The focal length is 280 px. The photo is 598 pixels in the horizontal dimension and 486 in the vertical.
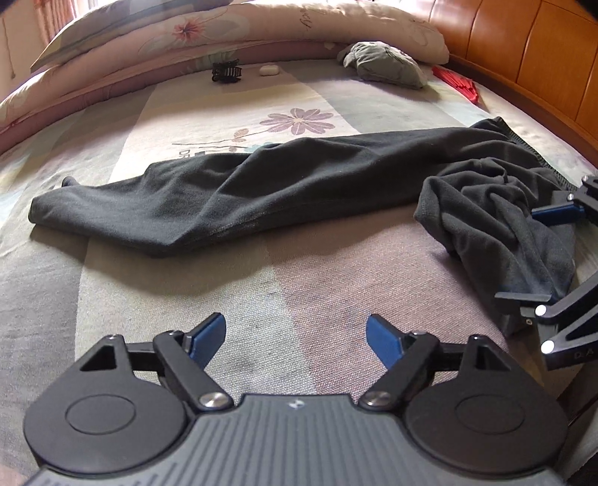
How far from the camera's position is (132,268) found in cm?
20.6

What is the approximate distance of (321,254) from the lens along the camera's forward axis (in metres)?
0.218

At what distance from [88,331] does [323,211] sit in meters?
0.221

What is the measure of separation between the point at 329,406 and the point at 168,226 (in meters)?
0.205

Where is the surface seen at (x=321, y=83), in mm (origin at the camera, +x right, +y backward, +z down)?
(53, -515, -361)

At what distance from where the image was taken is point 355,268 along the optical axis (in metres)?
0.210

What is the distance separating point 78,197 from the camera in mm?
241

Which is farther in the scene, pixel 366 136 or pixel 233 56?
pixel 233 56

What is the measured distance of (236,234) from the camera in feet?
0.706

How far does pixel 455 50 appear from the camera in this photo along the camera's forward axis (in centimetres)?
76.9

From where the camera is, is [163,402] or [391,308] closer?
[163,402]

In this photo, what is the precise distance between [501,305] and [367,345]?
3.73 inches

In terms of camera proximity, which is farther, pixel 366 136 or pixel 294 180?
pixel 366 136

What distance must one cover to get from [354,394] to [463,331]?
0.094 meters

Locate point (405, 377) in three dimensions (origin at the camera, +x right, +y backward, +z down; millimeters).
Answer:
(30, -66, 34)

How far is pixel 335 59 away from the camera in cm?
70.5

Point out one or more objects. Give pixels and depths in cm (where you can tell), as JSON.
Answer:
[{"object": "rolled floral quilt", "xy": [225, 30], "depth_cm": 54.8}, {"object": "patchwork bedsheet", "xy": [299, 269], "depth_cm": 20.9}, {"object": "small white case", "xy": [268, 69], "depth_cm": 57.8}, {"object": "red fan", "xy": [458, 84], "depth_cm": 59.4}, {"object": "folded grey-green garment", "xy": [385, 63], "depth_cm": 49.5}, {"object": "wooden headboard", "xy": [523, 56]}]

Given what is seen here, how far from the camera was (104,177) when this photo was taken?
30.2 centimetres
